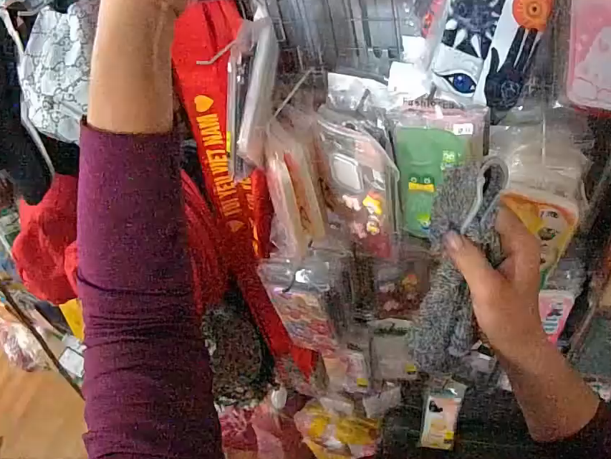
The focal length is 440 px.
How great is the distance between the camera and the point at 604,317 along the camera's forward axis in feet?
1.588

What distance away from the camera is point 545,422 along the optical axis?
30.5 cm

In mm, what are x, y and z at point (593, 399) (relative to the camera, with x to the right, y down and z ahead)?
(245, 153, 299)

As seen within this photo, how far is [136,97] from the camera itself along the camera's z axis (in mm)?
234

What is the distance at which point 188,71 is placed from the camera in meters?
0.518

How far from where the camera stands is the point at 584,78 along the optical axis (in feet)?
0.939

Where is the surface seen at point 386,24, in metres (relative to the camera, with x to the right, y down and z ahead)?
(0.094, -0.236, 0.466)

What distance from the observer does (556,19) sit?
272 millimetres

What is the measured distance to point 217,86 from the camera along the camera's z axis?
0.534 meters

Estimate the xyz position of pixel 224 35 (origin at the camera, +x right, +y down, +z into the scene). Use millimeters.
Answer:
(-100, -232, 489)

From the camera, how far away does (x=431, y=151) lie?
41.7cm

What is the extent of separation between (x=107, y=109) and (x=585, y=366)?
2.308ft

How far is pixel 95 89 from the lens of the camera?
224 mm
